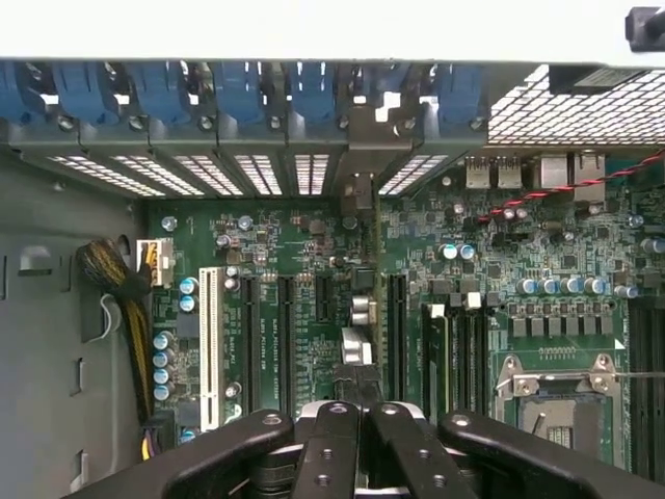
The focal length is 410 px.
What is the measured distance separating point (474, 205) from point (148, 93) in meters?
0.18

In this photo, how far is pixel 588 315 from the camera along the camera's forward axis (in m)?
0.24

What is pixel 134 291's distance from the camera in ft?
0.55

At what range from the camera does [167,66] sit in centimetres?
10.6

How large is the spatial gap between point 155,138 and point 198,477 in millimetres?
92

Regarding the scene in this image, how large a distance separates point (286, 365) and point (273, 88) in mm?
156

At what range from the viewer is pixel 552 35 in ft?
0.28

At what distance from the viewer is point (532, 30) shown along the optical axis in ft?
0.28

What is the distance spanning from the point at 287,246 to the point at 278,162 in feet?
0.29

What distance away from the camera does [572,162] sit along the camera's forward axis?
0.696ft

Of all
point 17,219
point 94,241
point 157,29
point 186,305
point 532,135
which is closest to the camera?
point 157,29

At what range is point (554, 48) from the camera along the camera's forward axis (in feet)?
0.28

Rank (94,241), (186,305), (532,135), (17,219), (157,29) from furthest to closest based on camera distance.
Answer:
(186,305)
(532,135)
(94,241)
(17,219)
(157,29)

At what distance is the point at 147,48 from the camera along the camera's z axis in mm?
79

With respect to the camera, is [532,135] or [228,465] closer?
[228,465]

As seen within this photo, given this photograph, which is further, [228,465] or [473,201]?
[473,201]

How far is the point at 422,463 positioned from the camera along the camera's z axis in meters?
0.08

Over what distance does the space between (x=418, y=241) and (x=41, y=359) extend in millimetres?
184

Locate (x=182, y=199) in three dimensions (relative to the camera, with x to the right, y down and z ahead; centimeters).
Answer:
(-8.3, -3.1, 22.6)

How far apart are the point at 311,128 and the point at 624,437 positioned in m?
0.26

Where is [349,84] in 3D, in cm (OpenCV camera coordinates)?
(0.5, -5.0, 12.1)

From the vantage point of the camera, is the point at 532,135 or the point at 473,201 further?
the point at 473,201

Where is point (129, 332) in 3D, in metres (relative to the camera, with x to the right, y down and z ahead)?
(-0.103, 0.040, 0.208)
